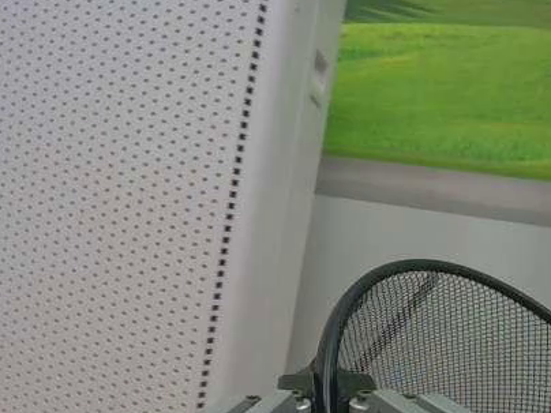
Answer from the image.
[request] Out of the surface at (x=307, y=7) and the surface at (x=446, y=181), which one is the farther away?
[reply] The surface at (x=446, y=181)
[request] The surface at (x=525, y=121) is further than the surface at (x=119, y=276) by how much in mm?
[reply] 347 millimeters
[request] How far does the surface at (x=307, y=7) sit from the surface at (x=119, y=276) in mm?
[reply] 427 millimeters
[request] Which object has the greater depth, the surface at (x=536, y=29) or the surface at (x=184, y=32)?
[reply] The surface at (x=536, y=29)
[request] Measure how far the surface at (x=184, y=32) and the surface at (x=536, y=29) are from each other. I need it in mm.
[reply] 724 millimeters
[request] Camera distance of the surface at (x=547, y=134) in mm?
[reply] 1024 millimeters
